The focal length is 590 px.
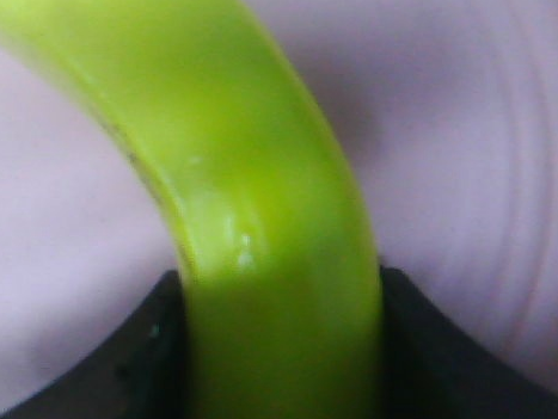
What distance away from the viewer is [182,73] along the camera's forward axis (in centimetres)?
9.4

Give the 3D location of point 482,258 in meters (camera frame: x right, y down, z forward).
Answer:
(0.044, 0.011, 0.129)

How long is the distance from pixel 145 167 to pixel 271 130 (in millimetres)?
22

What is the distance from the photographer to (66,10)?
0.094 meters

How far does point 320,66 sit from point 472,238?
5.2 cm

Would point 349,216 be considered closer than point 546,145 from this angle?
Yes

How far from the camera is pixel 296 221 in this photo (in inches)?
3.75

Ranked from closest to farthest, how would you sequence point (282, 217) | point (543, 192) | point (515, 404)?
point (515, 404), point (282, 217), point (543, 192)

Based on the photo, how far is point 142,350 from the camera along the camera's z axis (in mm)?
83

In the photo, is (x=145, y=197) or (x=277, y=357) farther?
(x=145, y=197)

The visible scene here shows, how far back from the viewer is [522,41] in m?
0.128

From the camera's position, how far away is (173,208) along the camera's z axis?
0.320 ft

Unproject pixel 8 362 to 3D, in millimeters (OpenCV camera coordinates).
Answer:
(-58, 33, 130)

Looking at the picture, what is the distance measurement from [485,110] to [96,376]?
98 mm

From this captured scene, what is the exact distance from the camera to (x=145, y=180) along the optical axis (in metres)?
0.101

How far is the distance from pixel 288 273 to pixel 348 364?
1.9 centimetres

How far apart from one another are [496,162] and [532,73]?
21mm

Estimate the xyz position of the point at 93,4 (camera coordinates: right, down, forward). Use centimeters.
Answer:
(-3.0, -3.3, 9.3)

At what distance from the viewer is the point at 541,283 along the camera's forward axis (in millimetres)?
126

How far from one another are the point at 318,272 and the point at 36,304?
71mm

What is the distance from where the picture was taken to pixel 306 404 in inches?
3.85

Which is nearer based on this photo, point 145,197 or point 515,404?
point 515,404

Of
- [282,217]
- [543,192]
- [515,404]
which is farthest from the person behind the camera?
[543,192]
